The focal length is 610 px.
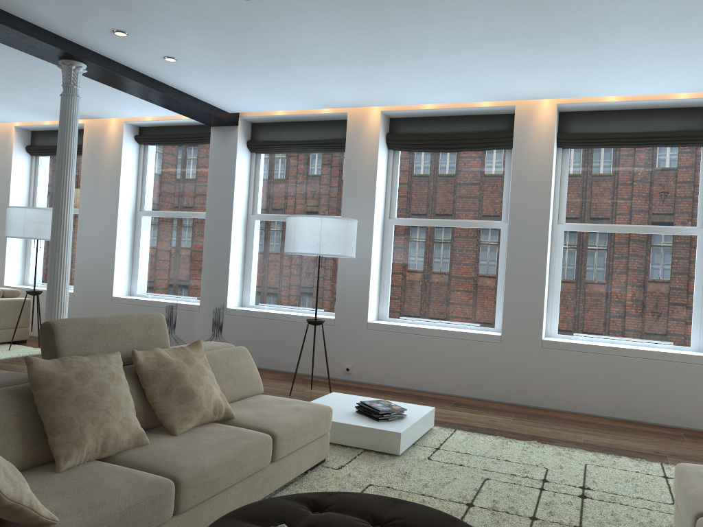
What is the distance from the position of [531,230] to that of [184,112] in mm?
4007

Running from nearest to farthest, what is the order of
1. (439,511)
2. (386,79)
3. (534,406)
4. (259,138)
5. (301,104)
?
(439,511), (386,79), (534,406), (301,104), (259,138)

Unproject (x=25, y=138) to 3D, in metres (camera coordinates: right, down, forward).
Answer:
(-4.84, -1.85, 9.03)

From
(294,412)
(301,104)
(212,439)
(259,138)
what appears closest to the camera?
(212,439)

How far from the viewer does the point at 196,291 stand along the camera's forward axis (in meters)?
7.97

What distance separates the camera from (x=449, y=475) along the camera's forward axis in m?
3.78

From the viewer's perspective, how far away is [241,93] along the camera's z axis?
6.33 metres

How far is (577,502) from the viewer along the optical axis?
345cm

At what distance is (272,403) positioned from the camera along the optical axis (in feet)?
12.5

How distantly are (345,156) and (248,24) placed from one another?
2545mm

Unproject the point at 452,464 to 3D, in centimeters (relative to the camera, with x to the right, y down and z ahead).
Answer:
(66, 132, 399)

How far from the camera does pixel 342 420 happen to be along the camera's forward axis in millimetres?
4308

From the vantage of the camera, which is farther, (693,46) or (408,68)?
(408,68)

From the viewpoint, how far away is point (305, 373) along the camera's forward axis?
22.8 ft

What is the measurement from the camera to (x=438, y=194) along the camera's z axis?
681cm

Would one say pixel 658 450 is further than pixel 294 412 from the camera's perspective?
Yes

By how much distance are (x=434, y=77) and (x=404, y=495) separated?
359cm

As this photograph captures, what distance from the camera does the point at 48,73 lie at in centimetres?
602

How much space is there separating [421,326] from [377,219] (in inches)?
50.6

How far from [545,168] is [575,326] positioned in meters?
1.63

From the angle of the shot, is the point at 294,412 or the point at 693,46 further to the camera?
the point at 693,46

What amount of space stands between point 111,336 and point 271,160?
192 inches

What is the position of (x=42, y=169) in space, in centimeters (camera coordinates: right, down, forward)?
(-464, -142, 913)
